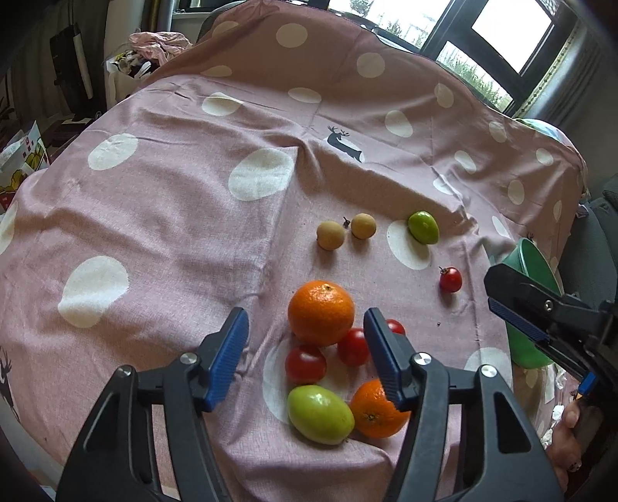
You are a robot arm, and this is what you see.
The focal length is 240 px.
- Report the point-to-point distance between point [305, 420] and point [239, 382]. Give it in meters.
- 0.043 metres
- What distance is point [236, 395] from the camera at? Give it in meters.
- 0.105 metres
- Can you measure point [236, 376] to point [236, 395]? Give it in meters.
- 0.012 metres
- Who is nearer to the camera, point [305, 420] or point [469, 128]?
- point [305, 420]
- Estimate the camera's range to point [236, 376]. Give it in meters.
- 0.107 metres
